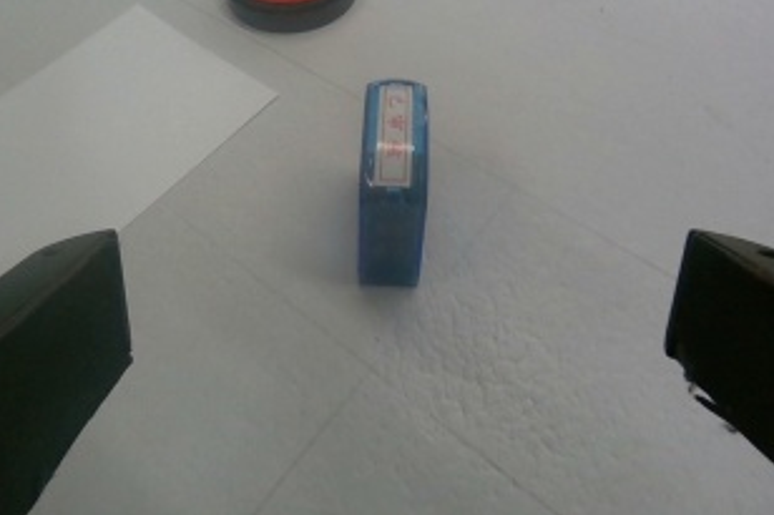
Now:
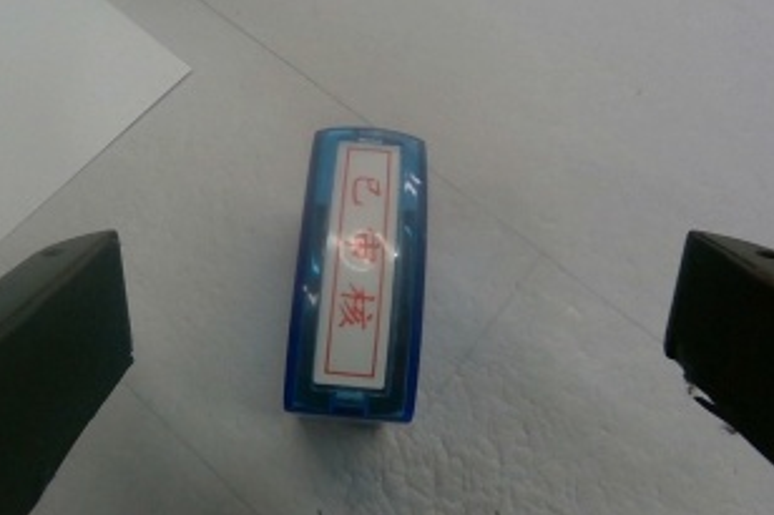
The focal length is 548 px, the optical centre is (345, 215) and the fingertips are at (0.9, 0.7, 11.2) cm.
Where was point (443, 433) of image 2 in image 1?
[456, 291]
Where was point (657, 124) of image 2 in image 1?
[587, 110]
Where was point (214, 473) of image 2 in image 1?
[308, 319]
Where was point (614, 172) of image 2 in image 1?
[559, 139]
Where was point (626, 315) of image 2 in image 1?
[575, 220]
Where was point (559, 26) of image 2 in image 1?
[519, 58]
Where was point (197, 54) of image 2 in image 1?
[281, 86]
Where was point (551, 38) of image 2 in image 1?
[514, 65]
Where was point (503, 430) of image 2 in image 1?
[496, 288]
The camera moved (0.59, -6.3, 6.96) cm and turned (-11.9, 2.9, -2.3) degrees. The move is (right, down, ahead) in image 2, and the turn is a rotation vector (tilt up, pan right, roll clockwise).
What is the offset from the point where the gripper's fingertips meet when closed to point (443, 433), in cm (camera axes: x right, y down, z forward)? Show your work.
Match in image 1: (456, 291)
Lens distortion: small
With the camera's turn undone = (456, 291) rotated by (11.9, -2.9, 2.3) degrees = (426, 180)
Parallax in y = 180 - 433 = -253 px
Pixels from centre = 180 - 215 = -35 px
Depth = (focal length × move down - pixels from centre × move ahead) / parallax = (548 × (-6.3) - (-35) × 6.96) / (-253) = (-3452.4 - (-243.6)) / (-253) = -3208.8 / (-253) = 12.7 cm
Right of the camera = (x - centre x) × depth / focal length = (443 - 345) × 12.7 / 548 = 2.3 cm
Down from the camera = (y - centre y) × depth / focal length = (433 - 215) × 12.7 / 548 = 5.1 cm
Offset = (right, down, depth) - fingertips = (2.3, 5.1, 12.7) - (0.9, 0.7, 11.2) = (1.4, 4.4, 1.5) cm
Between the fingers? no
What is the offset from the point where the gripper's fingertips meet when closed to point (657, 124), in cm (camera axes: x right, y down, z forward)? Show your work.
Match in image 1: (587, 110)
Lens distortion: small
With the camera's turn undone = (587, 110) rotated by (11.9, -2.9, 2.3) degrees = (575, -1)
Parallax in y = -1 - 124 = -125 px
Pixels from centre = -1 - 215 = -216 px
Depth = (focal length × move down - pixels from centre × move ahead) / parallax = (548 × (-6.3) - (-216) × 6.96) / (-125) = (-3452.4 - (-1503.36)) / (-125) = -1949.04 / (-125) = 15.6 cm
Right of the camera = (x - centre x) × depth / focal length = (657 - 345) × 15.6 / 548 = 8.9 cm
Down from the camera = (y - centre y) × depth / focal length = (124 - 215) × 15.6 / 548 = -2.6 cm
Offset = (right, down, depth) - fingertips = (8.9, -2.6, 15.6) - (0.9, 0.7, 11.2) = (8.0, -3.3, 4.4) cm
Between the fingers? no
